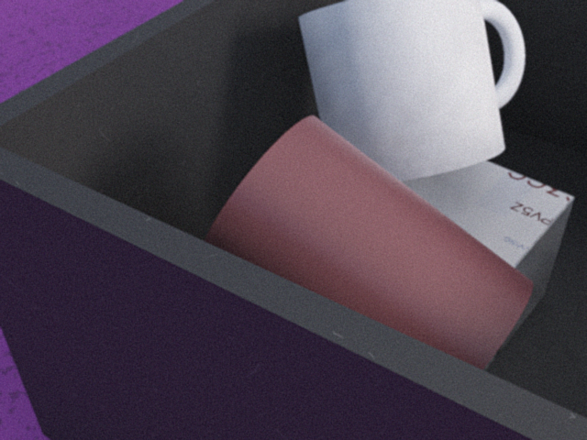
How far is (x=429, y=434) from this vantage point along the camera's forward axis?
18.0 centimetres

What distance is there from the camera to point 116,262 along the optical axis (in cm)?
22.0

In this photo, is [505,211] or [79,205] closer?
[79,205]

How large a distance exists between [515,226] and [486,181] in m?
0.036

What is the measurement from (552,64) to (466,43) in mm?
214

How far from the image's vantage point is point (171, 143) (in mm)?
341

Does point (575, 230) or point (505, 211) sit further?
point (575, 230)

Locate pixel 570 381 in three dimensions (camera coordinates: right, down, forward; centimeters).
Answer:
(14.1, 8.2, 37.6)

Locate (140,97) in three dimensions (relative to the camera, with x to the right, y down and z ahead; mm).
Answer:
(-64, -52, 312)

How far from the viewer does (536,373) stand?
0.380 meters

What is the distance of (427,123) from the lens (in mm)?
315

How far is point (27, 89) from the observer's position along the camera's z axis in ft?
0.896

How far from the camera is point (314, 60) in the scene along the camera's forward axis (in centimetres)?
33.6

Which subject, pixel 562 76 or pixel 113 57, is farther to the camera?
pixel 562 76

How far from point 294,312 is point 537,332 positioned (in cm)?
25.2

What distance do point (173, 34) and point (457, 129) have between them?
0.128m

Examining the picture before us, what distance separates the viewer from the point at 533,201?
1.218 feet
